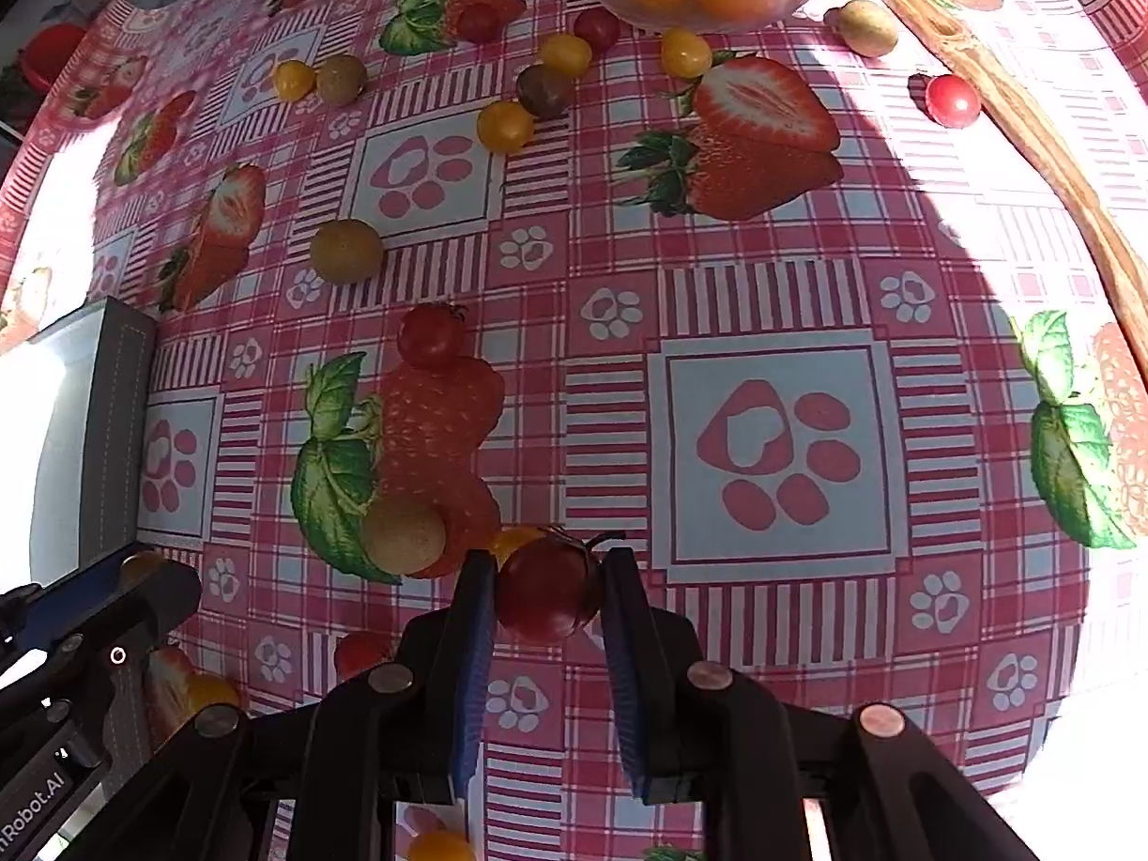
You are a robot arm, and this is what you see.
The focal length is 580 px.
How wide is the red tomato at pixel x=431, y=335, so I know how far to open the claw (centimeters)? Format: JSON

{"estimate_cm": 2.2}

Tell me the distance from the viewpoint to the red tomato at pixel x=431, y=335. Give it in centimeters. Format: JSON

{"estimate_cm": 18.2}

